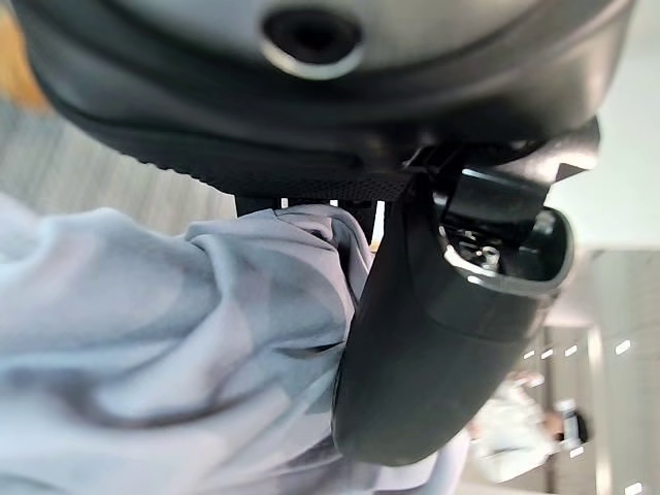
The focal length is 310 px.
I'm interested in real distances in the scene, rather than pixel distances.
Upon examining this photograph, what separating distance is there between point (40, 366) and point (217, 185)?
66 mm

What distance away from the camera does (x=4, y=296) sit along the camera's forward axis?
78 mm

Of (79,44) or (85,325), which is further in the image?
(85,325)

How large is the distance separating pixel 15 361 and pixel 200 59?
9.2 cm

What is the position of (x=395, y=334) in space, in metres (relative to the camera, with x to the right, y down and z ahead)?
(0.013, 0.019, 0.077)

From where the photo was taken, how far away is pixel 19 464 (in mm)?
78

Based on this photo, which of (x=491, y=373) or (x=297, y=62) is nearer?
(x=297, y=62)

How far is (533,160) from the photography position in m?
0.064

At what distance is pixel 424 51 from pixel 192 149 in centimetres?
4.5

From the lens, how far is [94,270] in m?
0.082

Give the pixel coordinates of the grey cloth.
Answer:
[155, 339]

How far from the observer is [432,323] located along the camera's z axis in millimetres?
70

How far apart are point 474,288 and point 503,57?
39 millimetres

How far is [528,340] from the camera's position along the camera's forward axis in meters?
0.072

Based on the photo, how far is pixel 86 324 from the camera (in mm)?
80

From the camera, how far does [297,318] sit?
0.273ft

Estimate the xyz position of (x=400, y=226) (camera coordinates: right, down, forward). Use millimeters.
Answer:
(13, -8, 72)
